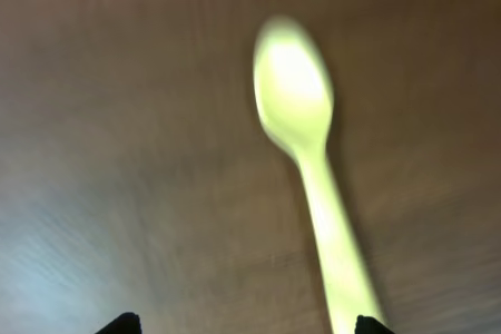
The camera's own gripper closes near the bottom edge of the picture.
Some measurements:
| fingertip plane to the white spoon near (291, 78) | 11 cm. |
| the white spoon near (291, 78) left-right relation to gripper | Right. |
